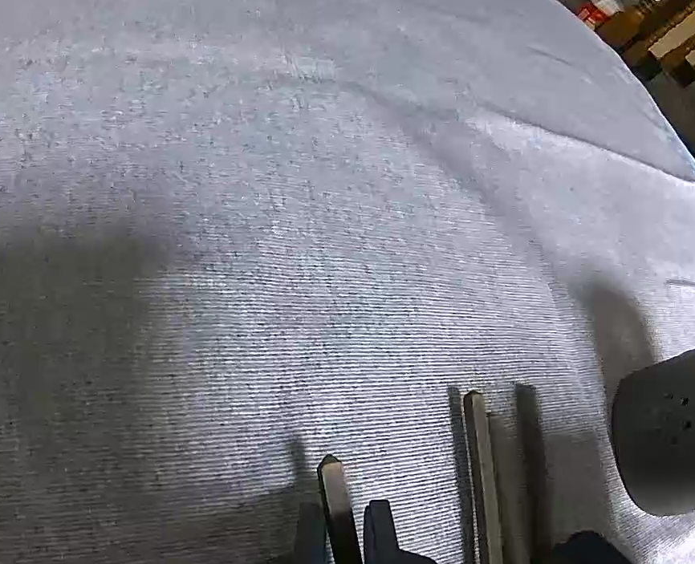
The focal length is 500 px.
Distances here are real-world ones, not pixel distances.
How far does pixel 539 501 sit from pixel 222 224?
0.15 m

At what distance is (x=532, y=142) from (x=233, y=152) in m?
0.18

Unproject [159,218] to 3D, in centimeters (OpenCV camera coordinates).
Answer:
(-5.8, -2.2, 14.5)

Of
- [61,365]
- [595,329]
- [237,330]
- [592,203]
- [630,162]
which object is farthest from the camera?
[630,162]

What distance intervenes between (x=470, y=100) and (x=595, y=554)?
0.763 ft

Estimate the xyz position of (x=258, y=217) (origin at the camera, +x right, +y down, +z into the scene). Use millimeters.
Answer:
(-29, -22, 161)

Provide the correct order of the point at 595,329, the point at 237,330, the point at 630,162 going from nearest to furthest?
the point at 237,330, the point at 595,329, the point at 630,162

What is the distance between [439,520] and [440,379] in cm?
4.7

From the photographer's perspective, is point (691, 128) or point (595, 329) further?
point (691, 128)

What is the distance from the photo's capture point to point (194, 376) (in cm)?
12.7

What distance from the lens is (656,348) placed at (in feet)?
0.80

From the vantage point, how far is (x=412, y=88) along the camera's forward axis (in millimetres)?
240

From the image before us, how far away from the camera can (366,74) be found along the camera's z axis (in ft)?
0.75

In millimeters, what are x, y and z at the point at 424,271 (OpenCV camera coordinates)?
(29, -4, 182)

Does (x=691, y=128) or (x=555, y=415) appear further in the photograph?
(x=691, y=128)

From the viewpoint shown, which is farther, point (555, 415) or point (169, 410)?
point (555, 415)

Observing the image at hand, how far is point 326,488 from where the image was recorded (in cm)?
11.9

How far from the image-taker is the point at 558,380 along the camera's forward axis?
190 mm

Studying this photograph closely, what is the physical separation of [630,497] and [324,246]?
0.18 metres

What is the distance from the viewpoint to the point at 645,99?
48.2 cm

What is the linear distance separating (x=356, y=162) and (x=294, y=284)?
0.07 m

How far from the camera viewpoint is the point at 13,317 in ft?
0.37

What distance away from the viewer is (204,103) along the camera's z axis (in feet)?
0.58
